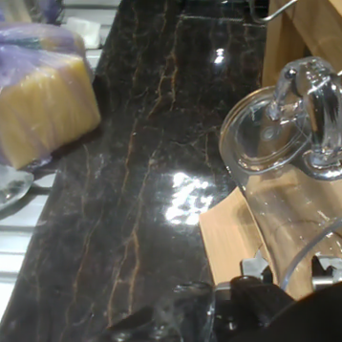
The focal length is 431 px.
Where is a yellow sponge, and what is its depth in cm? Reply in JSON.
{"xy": [10, 93], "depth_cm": 36.4}
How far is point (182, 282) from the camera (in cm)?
35.4
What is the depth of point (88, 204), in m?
0.405
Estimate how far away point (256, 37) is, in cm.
58.4
